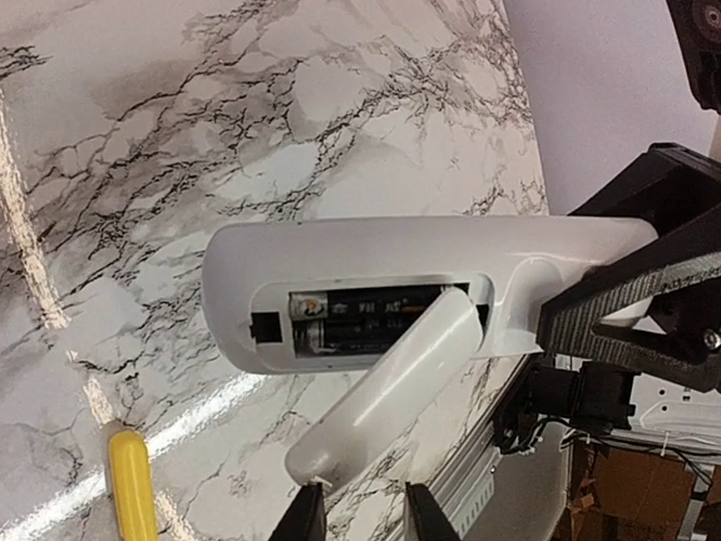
point-to-point distance the spot at pixel 271,341–the remote at pixel 365,256 ... 3.2 cm
point-to-point distance the spot at pixel 138,489–the spot at pixel 232,460 ... 6.2 cm
point-to-point distance the spot at pixel 336,485–the spot at pixel 517,392 ... 43.4 cm
point-to-point distance the spot at pixel 479,468–the spot at pixel 583,525 ... 261.0 cm
extra depth of the spot at pixel 517,392 over the spot at pixel 271,341 ... 36.5 cm
the spot at pixel 138,489 distance to camera ... 15.3 cm
viewer distance to the remote at pixel 365,256 ... 10.1 cm
viewer distance to the spot at pixel 583,525 ... 215.4 cm
